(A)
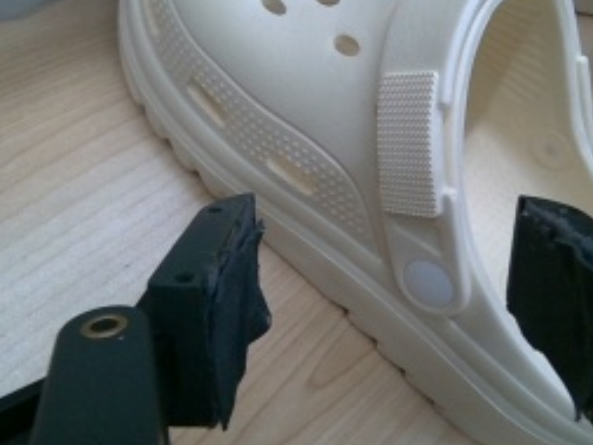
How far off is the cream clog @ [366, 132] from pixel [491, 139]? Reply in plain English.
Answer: Roughly 3.3 inches in a straight line.
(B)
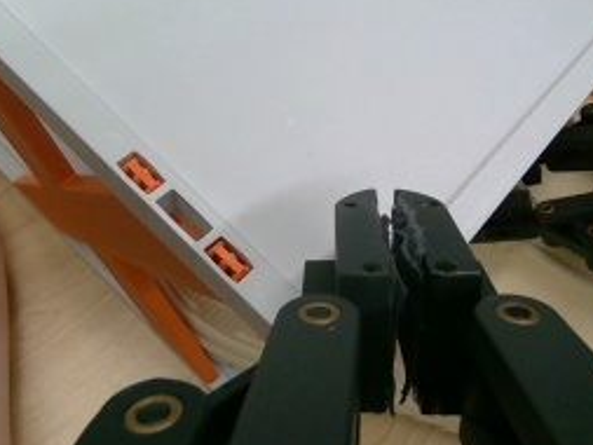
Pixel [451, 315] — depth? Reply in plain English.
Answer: Pixel [451, 315] sits about 3.1 inches away.
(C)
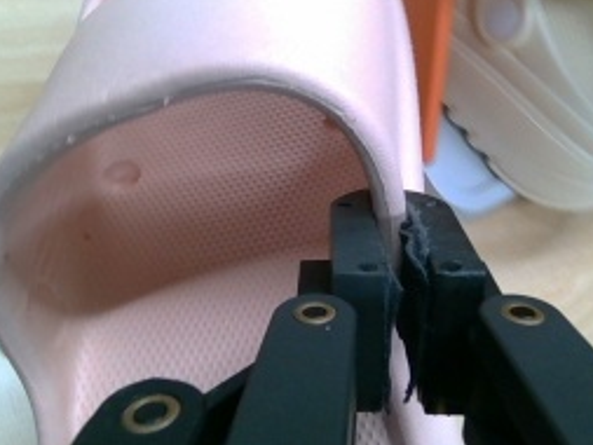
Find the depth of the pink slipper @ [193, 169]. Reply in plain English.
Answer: 5.9 inches.
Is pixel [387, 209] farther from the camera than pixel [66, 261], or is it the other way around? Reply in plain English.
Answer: Pixel [66, 261] is the more distant one.
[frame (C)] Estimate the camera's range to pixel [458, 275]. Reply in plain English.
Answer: 2.9 inches or so.
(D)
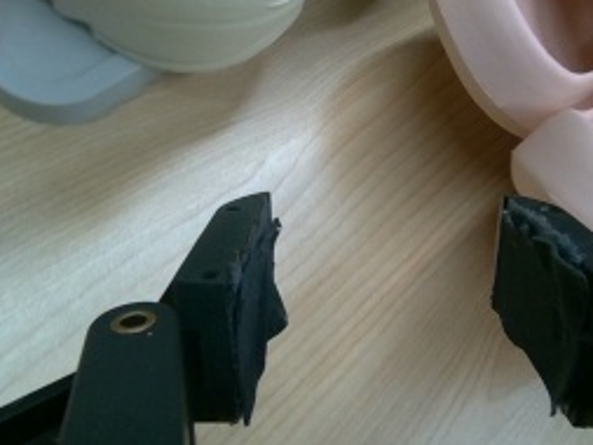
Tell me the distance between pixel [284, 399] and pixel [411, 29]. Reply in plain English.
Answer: Roughly 7.6 inches.
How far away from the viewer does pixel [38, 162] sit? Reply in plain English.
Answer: Approximately 6.9 inches.
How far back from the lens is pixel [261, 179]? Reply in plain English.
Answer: Roughly 7.8 inches from the viewpoint.
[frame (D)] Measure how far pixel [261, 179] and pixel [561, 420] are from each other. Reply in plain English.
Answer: Close to 6.2 inches.
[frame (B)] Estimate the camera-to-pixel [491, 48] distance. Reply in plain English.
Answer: It's roughly 5.8 inches from the lens.
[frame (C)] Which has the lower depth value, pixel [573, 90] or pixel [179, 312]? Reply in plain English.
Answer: Pixel [179, 312] sits closer.
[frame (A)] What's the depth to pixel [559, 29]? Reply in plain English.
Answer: Somewhere near 6.1 inches.
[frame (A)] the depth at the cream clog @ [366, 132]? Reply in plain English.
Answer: Somewhere near 5.6 inches.
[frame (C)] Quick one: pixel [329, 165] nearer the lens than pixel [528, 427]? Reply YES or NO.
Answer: NO.
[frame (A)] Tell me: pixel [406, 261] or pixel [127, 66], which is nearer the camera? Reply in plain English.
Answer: Pixel [406, 261].
